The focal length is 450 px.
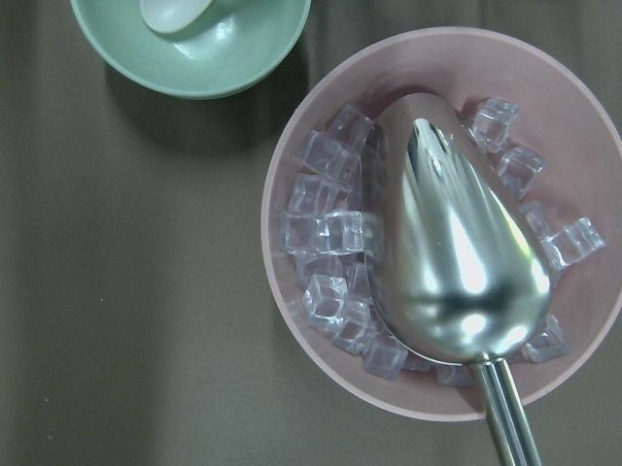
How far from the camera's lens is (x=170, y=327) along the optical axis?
1.010ft

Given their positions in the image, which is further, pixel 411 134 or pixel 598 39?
pixel 598 39

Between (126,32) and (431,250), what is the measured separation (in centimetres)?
23.2

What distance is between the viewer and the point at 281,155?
220 millimetres

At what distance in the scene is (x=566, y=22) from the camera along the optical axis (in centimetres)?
33.8

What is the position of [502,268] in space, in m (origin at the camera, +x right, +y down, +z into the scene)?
(0.094, 0.018, 0.223)

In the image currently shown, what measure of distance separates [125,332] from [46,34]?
207mm

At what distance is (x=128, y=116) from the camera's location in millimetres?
305

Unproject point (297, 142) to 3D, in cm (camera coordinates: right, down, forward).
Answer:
(-0.8, -4.8, 24.2)

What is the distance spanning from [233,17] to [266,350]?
0.759 feet

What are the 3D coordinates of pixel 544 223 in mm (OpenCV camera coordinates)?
(132, -4, 255)

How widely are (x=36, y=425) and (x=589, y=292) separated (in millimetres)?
357

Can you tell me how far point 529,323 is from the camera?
222 mm

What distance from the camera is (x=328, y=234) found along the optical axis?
26.2cm

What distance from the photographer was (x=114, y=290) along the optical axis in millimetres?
304

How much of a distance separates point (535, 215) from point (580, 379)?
16.7cm

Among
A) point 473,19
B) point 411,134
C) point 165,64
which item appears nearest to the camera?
point 411,134

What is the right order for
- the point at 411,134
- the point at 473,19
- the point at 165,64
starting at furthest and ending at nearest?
1. the point at 473,19
2. the point at 165,64
3. the point at 411,134

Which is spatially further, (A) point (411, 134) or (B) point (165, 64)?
(B) point (165, 64)

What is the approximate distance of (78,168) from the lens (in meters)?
0.301

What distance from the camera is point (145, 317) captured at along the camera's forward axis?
306 mm

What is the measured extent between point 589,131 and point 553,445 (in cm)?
23.5

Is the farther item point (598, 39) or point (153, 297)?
point (598, 39)
